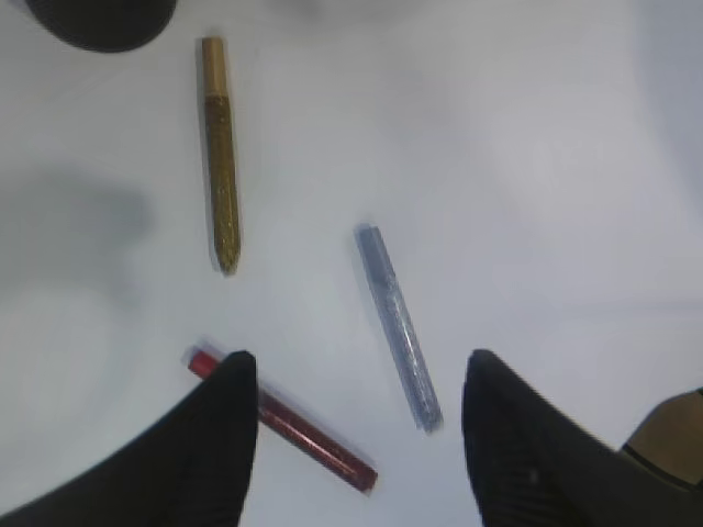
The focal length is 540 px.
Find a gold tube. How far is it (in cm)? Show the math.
Position in the image: (220, 154)
Edge pixels: (212, 37), (229, 274)
Size in the image = √((229 - 212)² + (274 - 37)²) = 238 px
Actual size ≈ 13.1 cm
Depth = focal length × actual size / size in the image = 540 × 13.1 / 238 = 29.7 cm
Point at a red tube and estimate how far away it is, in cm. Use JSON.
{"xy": [282, 419], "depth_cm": 30.8}
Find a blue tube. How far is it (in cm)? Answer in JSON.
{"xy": [395, 325], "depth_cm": 33.3}
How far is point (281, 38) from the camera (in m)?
0.323
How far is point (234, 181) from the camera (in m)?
0.307
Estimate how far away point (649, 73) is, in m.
0.396
